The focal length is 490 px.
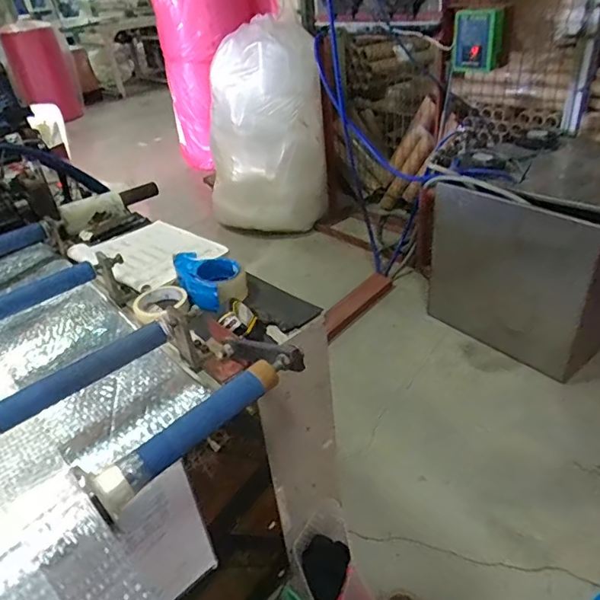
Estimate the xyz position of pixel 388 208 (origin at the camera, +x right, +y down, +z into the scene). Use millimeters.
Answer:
(513, -530, 2805)

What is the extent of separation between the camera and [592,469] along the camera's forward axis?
1.362 meters

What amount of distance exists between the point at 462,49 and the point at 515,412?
128.1 cm

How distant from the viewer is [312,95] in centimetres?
233.5

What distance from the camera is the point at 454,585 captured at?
116.3cm

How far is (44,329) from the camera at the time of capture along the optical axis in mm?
855

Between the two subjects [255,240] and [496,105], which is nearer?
[496,105]

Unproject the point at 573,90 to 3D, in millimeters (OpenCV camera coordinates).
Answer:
(1091, -836, 1934)

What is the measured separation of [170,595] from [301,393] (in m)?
0.374

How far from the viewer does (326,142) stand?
2499mm

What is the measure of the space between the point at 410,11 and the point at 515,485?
65.60 inches

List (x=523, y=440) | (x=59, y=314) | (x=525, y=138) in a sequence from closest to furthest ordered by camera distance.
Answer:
(x=59, y=314) → (x=523, y=440) → (x=525, y=138)

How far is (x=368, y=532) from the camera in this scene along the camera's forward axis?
1.268 m

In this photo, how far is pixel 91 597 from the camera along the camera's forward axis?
431mm

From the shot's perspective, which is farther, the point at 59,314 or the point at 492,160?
the point at 492,160

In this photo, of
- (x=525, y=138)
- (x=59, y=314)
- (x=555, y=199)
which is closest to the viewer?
(x=59, y=314)

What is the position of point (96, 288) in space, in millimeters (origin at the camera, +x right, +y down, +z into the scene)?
(-392, -21, 934)

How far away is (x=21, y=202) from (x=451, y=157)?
142.7cm

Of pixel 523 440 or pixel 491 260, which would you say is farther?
pixel 491 260

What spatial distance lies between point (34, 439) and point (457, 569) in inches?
41.01

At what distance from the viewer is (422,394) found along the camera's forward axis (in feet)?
5.441

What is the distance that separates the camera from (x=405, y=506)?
1.315 metres

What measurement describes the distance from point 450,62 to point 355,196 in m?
0.995
